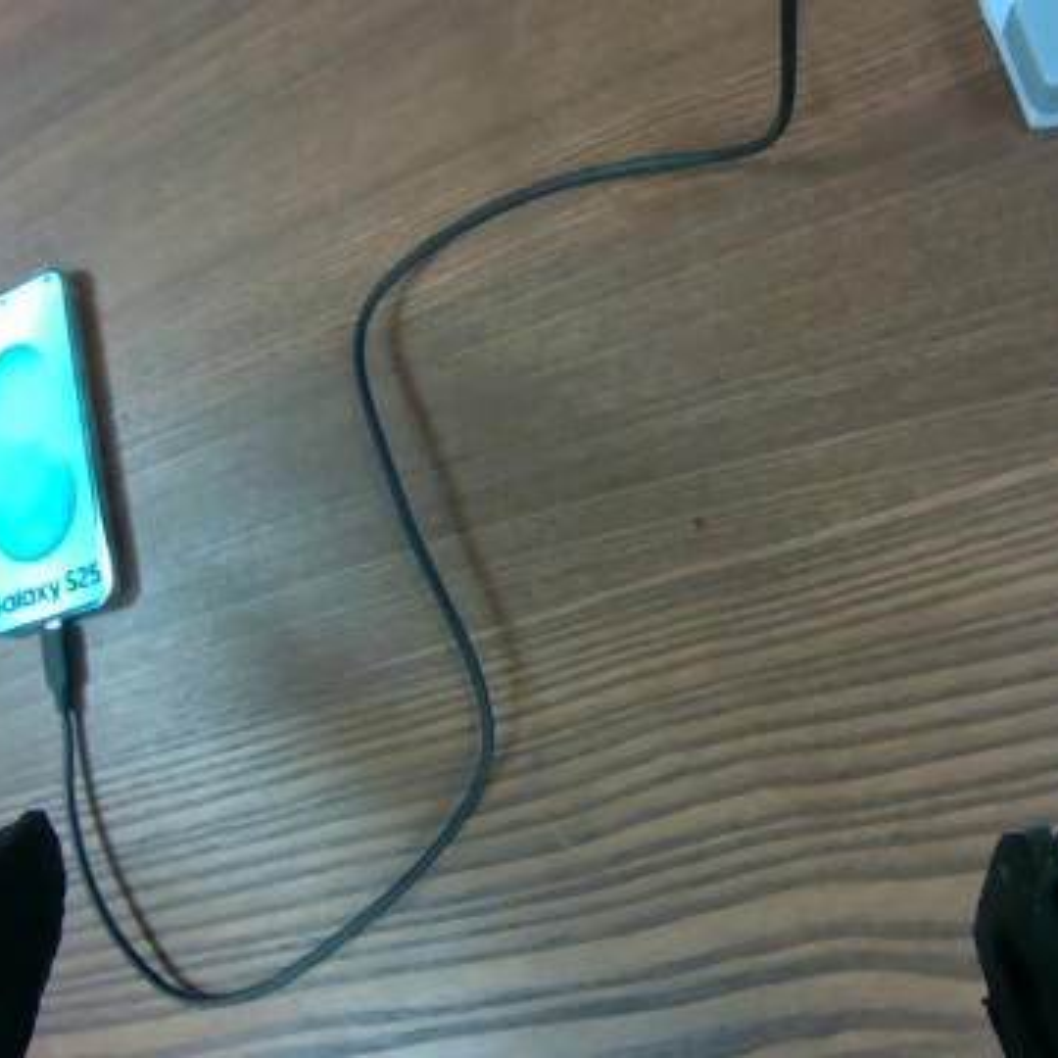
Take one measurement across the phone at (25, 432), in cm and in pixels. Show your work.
Physical span ≈ 14.4 cm
Edges: (6, 292), (52, 618)
Span in pixels = √((52 − 6)² + (618 − 292)²) = 329 px
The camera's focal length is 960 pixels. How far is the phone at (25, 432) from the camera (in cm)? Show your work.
Depth = focal length × physical span / span in pixels = 960 × 14.4 / 329 = 42.0 cm
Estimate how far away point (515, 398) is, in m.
0.333
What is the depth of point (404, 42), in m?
0.365
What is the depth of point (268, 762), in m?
0.350
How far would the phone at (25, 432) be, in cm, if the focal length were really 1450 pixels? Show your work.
Depth = focal length × physical span / span in pixels = 1450 × 14.4 / 329 = 63.5 cm
